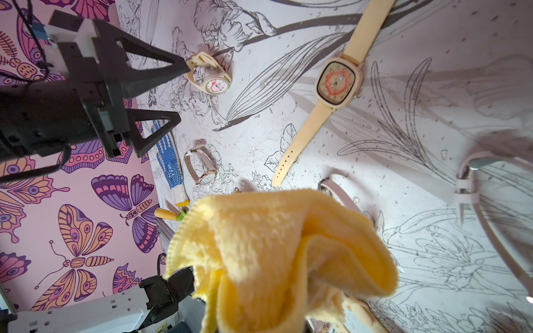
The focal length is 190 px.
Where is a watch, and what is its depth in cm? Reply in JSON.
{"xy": [339, 80], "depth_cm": 15.0}
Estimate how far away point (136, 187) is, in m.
0.663
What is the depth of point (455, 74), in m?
0.112
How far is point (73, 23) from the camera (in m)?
0.201
